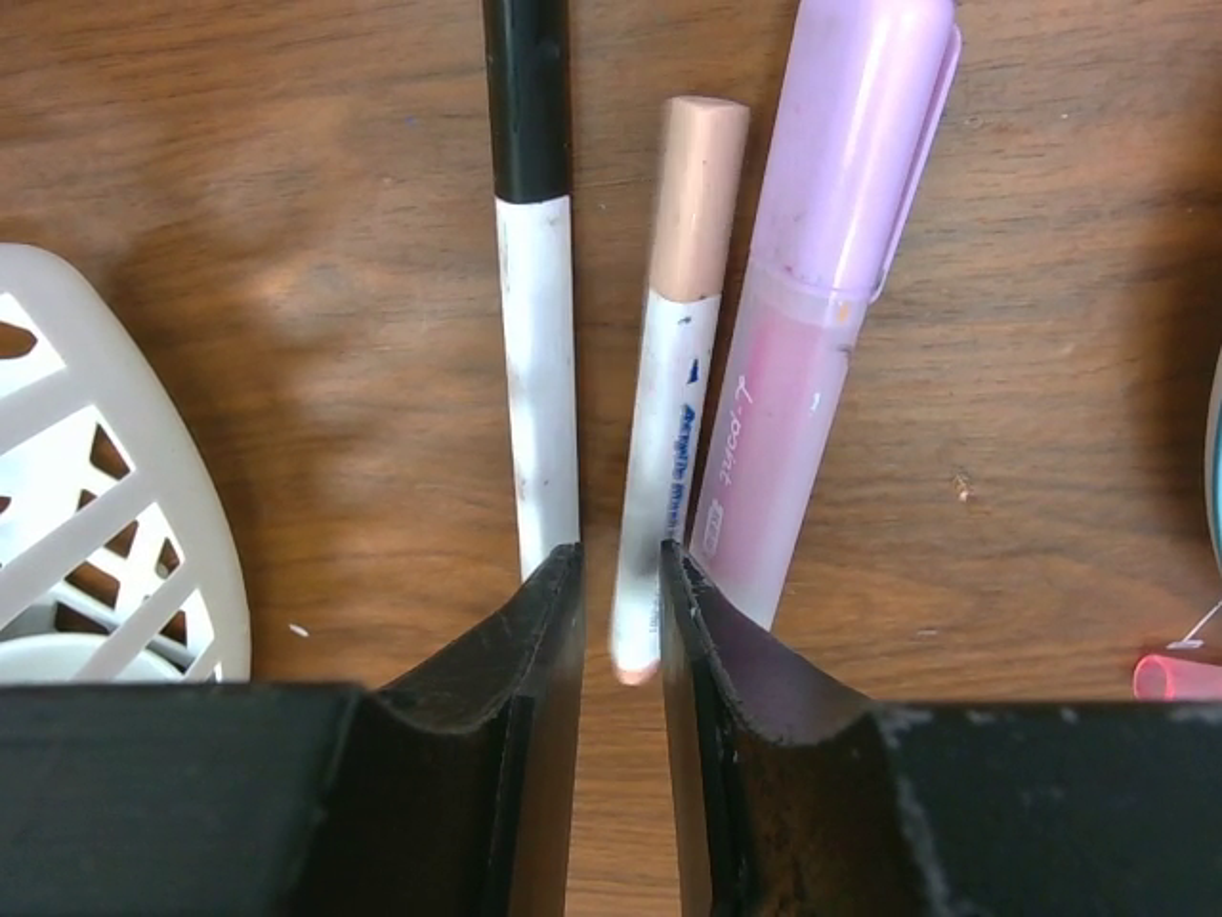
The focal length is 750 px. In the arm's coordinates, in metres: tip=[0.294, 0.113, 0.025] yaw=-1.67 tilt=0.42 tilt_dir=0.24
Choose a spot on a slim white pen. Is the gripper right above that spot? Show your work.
Slim white pen: at (650, 440)
Where the gripper would land: (623, 545)
Error right in the image ~ 0.006 m
Error up in the image ~ 0.025 m
Image right, in the arm's axes = (cos(yaw), sin(yaw)) = (cos(-1.67), sin(-1.67)) = (-0.099, -0.995)
Image up, in the arm's axes = (-sin(yaw), cos(yaw)) = (0.995, -0.099)
Move = error right * image right + error up * image up = 0.006 * (-0.099, -0.995) + 0.025 * (0.995, -0.099) = (0.024, -0.008) m
Goal = tip + move = (0.294, 0.113) + (0.024, -0.008) = (0.318, 0.105) m
Length of the move = sqrt(0.024**2 + (-0.008)**2) = 0.025 m
Lined up (within 0.02 m)? 0.025 >= 0.02, so no
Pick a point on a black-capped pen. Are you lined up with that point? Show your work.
Black-capped pen: at (537, 381)
Where the gripper would land: (623, 545)
Error right in the image ~ -0.016 m
Error up in the image ~ 0.036 m
Image right, in the arm's axes = (cos(yaw), sin(yaw)) = (cos(-1.67), sin(-1.67)) = (-0.099, -0.995)
Image up, in the arm's axes = (-sin(yaw), cos(yaw)) = (0.995, -0.099)
Move = error right * image right + error up * image up = -0.016 * (-0.099, -0.995) + 0.036 * (0.995, -0.099) = (0.037, 0.012) m
Goal = tip + move = (0.294, 0.113) + (0.037, 0.012) = (0.331, 0.125) m
Length of the move = sqrt(0.037**2 + 0.012**2) = 0.039 m
Lined up (within 0.02 m)? 0.039 >= 0.02, so no
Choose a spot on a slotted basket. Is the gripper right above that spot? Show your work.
Slotted basket: at (182, 526)
Where the gripper would land: (623, 545)
Error right in the image ~ -0.083 m
Error up in the image ~ 0.009 m
Image right, in the arm's axes = (cos(yaw), sin(yaw)) = (cos(-1.67), sin(-1.67)) = (-0.099, -0.995)
Image up, in the arm's axes = (-sin(yaw), cos(yaw)) = (0.995, -0.099)
Move = error right * image right + error up * image up = -0.083 * (-0.099, -0.995) + 0.009 * (0.995, -0.099) = (0.017, 0.082) m
Goal = tip + move = (0.294, 0.113) + (0.017, 0.082) = (0.311, 0.195) m
Length of the move = sqrt(0.017**2 + 0.082**2) = 0.084 m
Lined up (within 0.02 m)? 0.084 >= 0.02, so no
